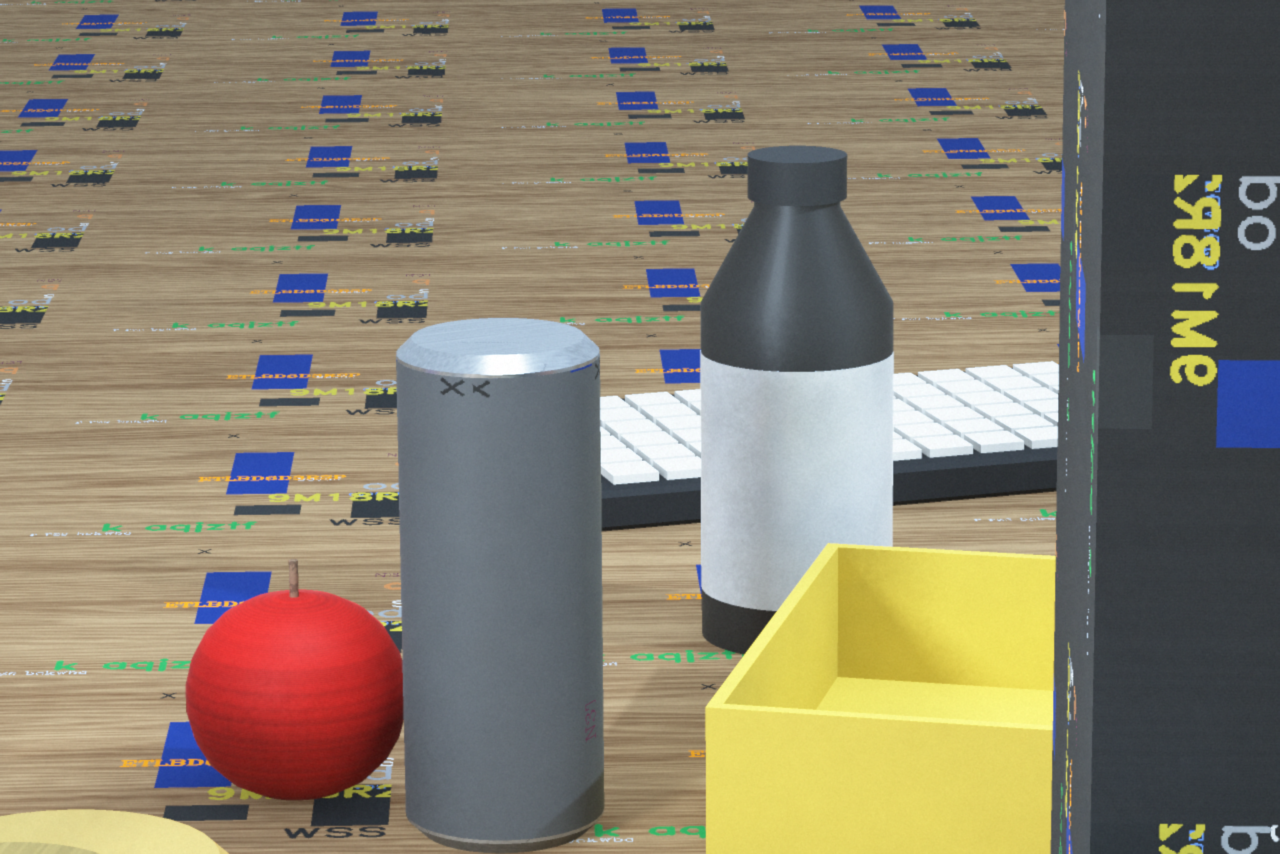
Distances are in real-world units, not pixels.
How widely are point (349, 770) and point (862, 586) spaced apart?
18.3 cm

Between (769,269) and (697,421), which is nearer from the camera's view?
(769,269)

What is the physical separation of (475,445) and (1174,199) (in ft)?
1.297

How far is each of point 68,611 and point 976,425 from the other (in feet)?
1.126

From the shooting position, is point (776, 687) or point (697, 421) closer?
point (776, 687)

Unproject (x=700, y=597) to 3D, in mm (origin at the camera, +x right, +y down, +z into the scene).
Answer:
(19, 54, 1346)

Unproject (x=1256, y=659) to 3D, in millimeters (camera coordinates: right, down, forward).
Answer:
(106, 40, 731)

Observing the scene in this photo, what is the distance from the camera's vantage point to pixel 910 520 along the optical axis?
143.6 cm

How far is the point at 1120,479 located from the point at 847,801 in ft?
1.237

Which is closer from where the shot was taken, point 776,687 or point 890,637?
point 776,687

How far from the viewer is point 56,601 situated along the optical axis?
4.420 ft

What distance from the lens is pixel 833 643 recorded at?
1.243 meters

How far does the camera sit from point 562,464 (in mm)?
1090

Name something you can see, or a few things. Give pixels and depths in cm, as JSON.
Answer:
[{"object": "can", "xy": [501, 583], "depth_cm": 109.1}]

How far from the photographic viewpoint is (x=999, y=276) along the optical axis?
1827 millimetres

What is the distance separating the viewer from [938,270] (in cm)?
184.0

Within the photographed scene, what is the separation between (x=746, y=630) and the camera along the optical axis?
128.3 centimetres

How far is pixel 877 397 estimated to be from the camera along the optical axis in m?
1.273
